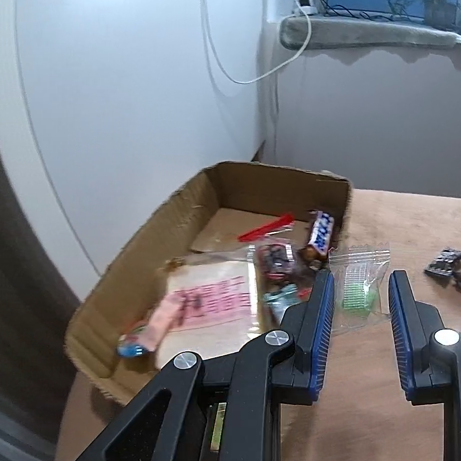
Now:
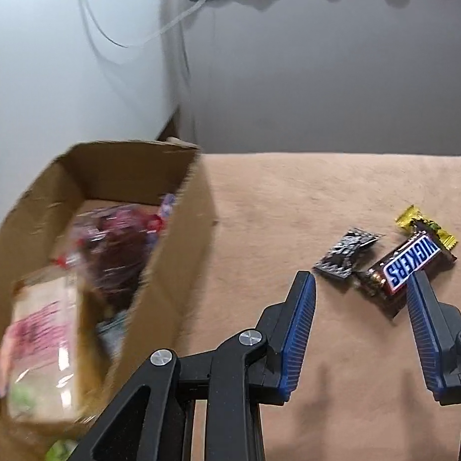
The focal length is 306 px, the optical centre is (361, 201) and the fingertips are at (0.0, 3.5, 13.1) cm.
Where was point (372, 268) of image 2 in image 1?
out of view
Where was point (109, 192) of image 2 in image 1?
[246, 204]
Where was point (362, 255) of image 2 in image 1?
[456, 263]
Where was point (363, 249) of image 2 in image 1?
[457, 259]
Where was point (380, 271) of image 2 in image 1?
out of view
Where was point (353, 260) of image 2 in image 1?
[452, 265]
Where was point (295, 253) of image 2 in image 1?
[409, 261]
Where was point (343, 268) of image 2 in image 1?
[445, 270]
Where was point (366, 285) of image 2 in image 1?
[460, 281]
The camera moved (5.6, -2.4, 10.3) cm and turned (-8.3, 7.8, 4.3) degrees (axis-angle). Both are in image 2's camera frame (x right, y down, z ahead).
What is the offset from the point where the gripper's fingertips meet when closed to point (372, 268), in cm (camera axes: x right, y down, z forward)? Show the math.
Match in image 1: out of view, so can't triangulate
Depth ≈ 19.1 cm
Right of the camera = (x - centre x) * depth / focal length = (372 - 361) * 19.1 / 306 = 0.7 cm
Down from the camera = (y - centre y) * depth / focal length = (268 - 201) * 19.1 / 306 = 4.2 cm
From the fingertips = (right, down, depth) - fingertips = (0.7, 4.2, 19.1) - (0.0, 3.5, 13.1) = (0.7, 0.7, 6.0) cm
Is that point where the fingertips would close? no
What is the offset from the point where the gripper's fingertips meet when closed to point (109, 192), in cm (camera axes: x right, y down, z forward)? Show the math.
Match in image 1: (246, 204)
Lens distortion: too large to triangulate
Depth ≈ 21.0 cm
Right of the camera ≈ -23.2 cm
Down from the camera ≈ -0.8 cm
From the fingertips = (right, down, depth) - fingertips = (-23.2, -0.8, 21.0) - (0.0, 3.5, 13.1) = (-23.2, -4.3, 7.9) cm
Is that point where the fingertips would close? no
